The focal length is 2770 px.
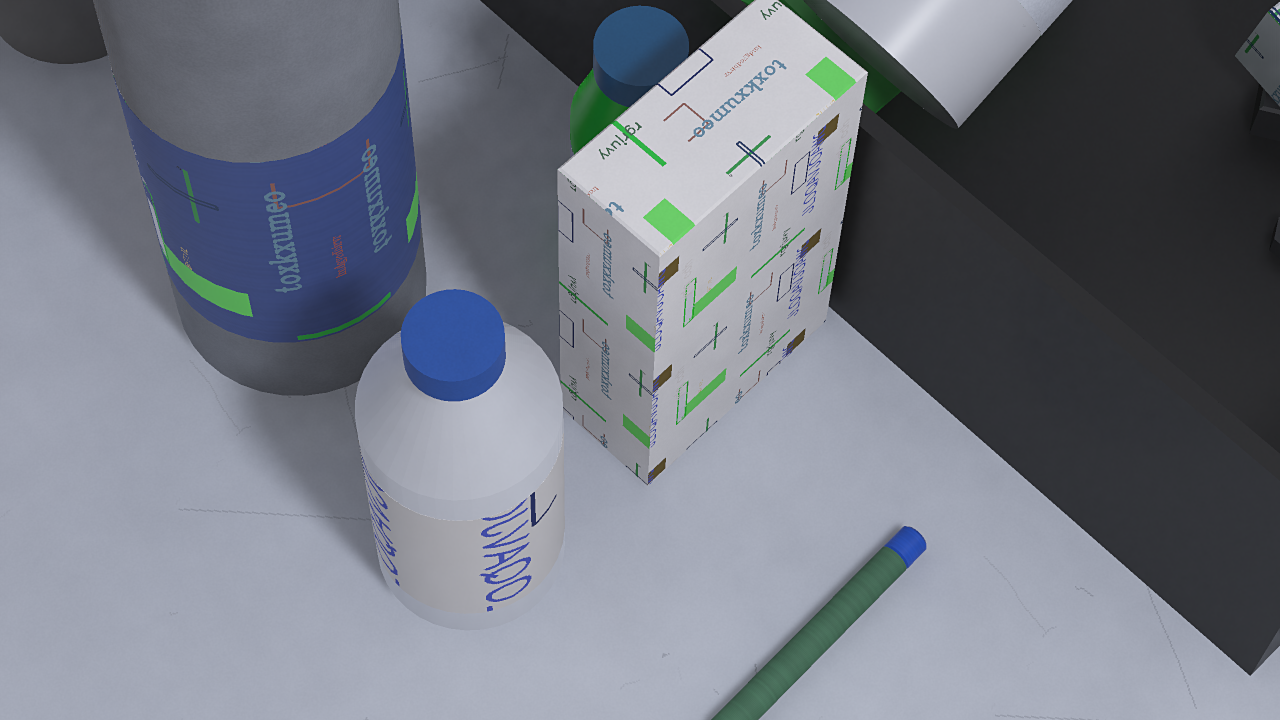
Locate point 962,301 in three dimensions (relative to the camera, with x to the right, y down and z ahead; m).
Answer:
(0.104, -0.019, 0.893)

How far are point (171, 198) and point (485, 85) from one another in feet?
0.619

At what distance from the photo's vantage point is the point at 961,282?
88.5 cm

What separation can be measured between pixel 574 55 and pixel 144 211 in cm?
16.4

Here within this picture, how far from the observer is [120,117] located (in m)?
1.004

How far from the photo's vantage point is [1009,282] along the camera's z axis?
0.860m

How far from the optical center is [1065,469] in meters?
0.917

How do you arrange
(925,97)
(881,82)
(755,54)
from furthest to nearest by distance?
(881,82) → (925,97) → (755,54)

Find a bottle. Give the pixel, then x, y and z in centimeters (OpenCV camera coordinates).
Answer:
(463, 463), at (-5.2, 3.1, 81.6)

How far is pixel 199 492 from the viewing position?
937mm

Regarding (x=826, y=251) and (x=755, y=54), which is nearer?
(x=755, y=54)

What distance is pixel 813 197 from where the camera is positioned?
0.868 metres

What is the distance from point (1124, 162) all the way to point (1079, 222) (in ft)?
0.102

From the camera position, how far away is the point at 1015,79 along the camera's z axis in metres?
1.015

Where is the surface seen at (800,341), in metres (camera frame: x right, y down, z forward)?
(0.056, -0.006, 0.963)

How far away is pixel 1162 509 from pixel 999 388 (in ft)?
0.226

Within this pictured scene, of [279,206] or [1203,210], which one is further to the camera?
[1203,210]

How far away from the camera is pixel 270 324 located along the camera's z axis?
2.976 feet
